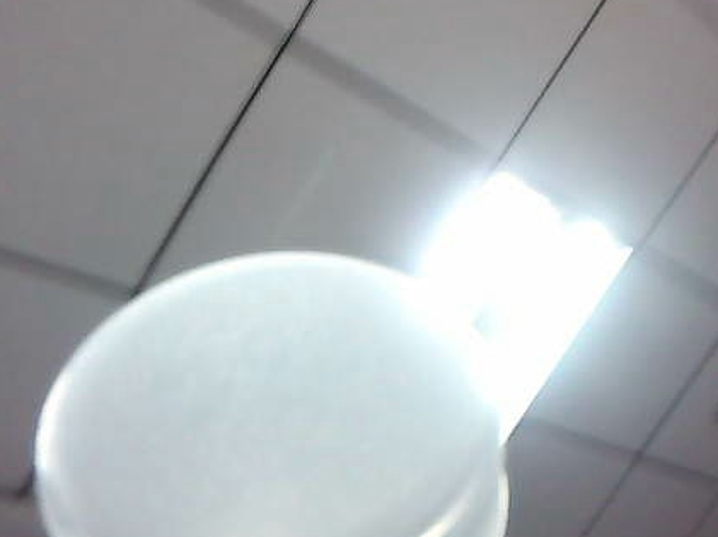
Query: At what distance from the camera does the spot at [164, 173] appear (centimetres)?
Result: 143.5cm.
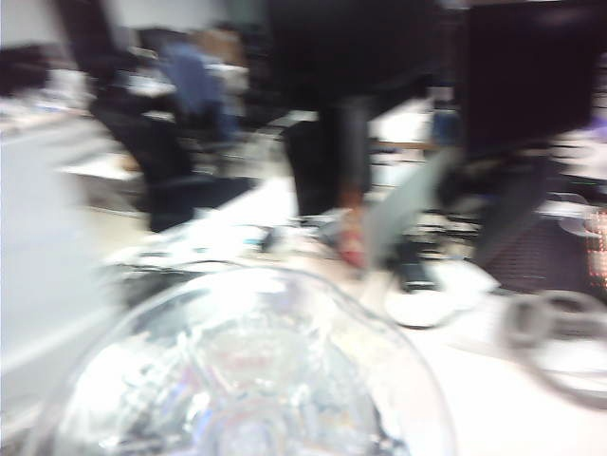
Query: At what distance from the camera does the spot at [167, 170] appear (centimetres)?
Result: 190.6cm.
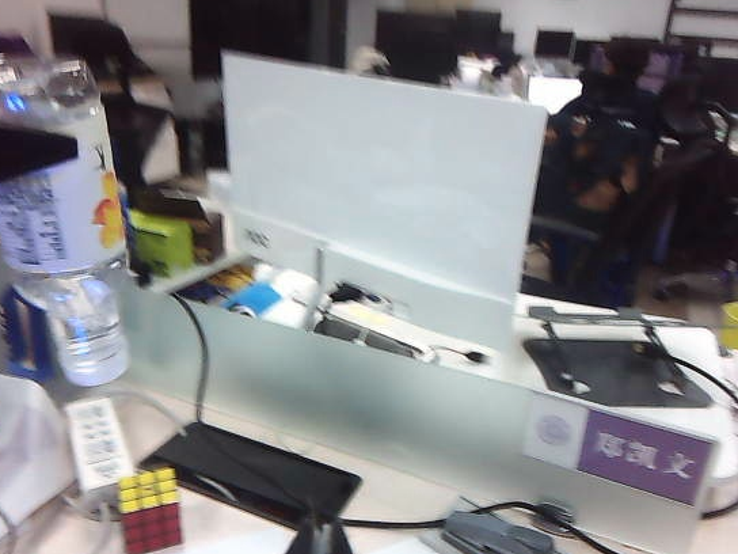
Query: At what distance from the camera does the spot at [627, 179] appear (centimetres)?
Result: 287.4cm.
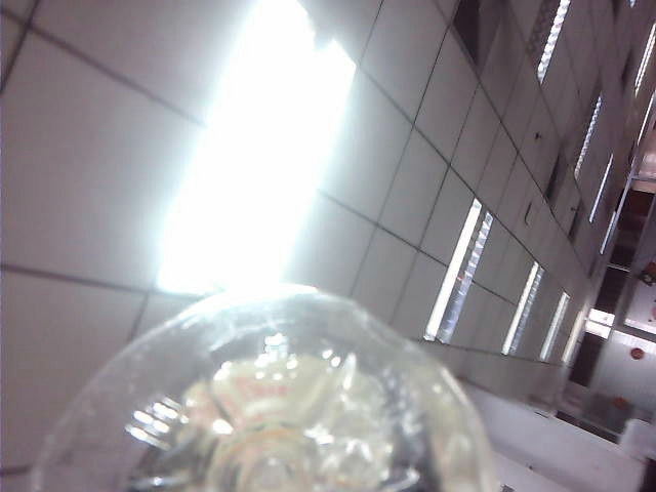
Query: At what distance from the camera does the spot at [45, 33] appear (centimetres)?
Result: 114.5cm.
